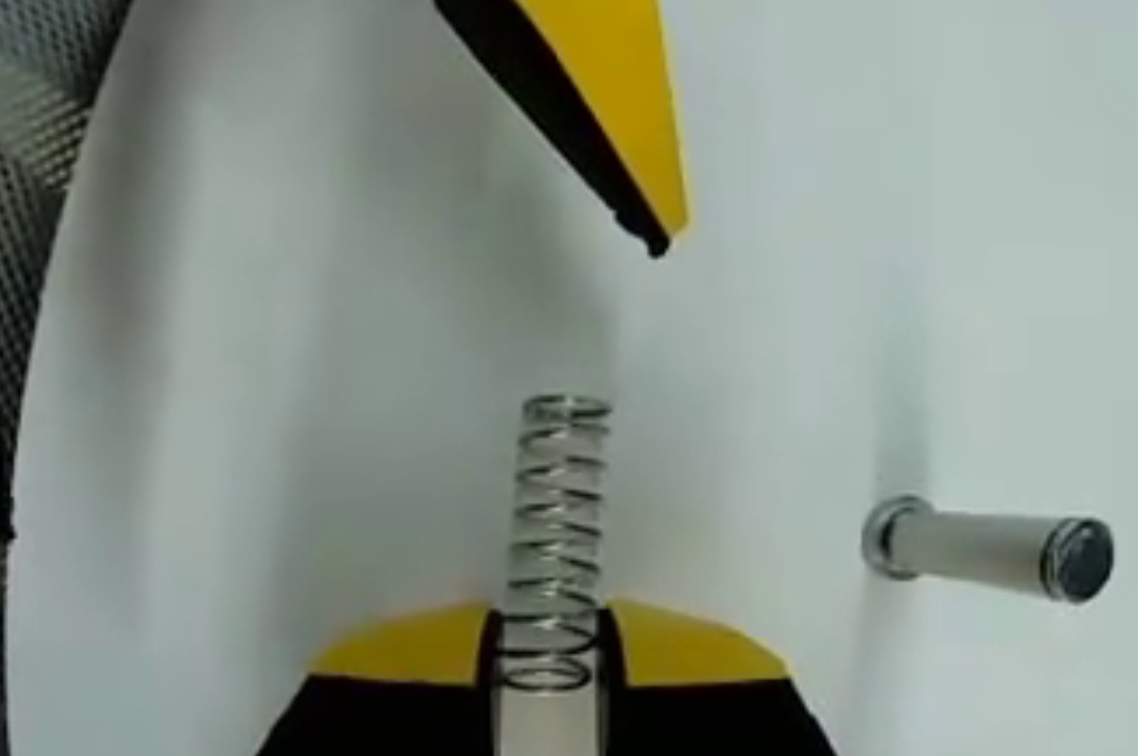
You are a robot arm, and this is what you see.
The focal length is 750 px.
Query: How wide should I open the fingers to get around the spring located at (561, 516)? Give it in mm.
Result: 16 mm
